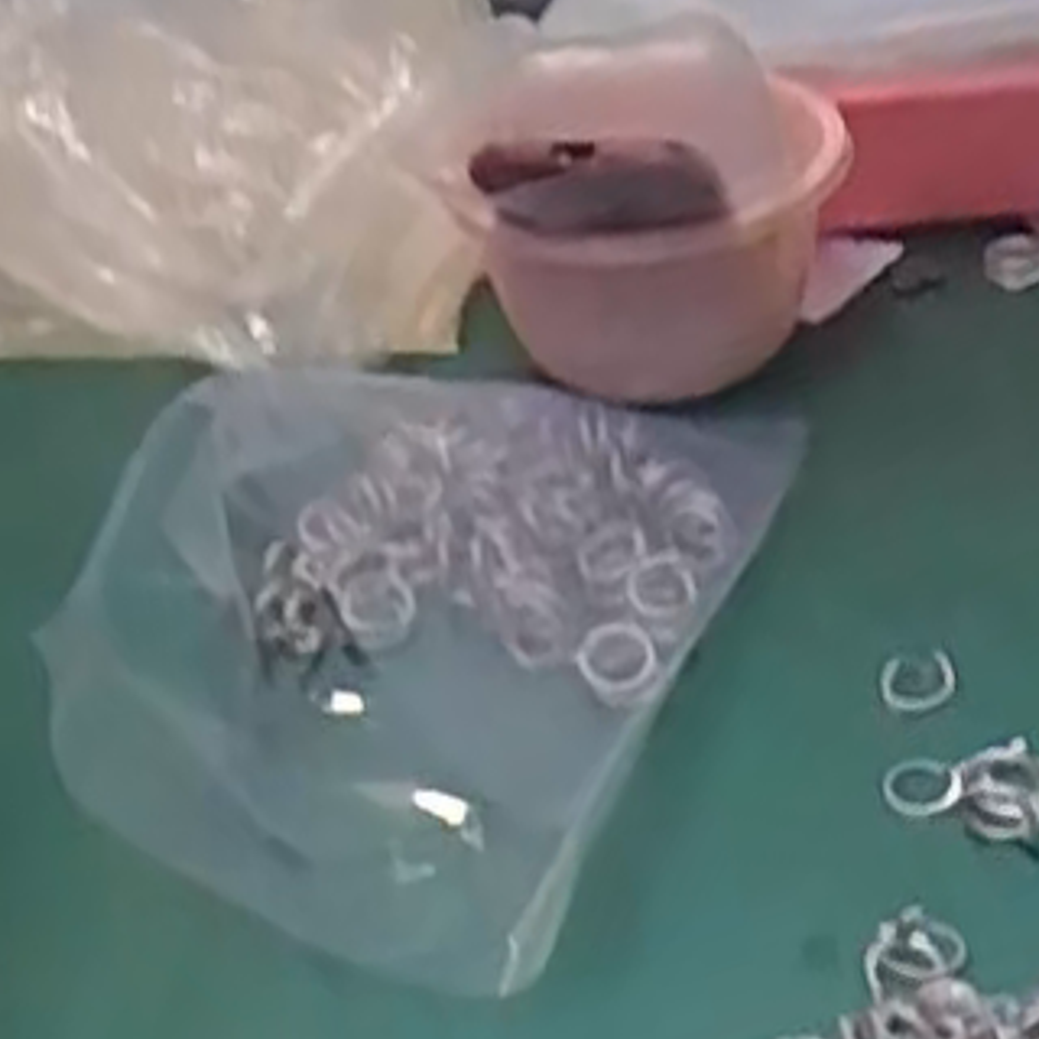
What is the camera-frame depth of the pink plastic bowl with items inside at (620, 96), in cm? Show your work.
Opposite edges: (439, 170), (848, 170)
True size across the line of sight ~ 14.4 cm
Size in the image = 848 - 439 = 409 px
Focal length ~ 2090 px
Distance = focal length * true size / size in the image = 2090 * 14.4 / 409 = 73.6 cm
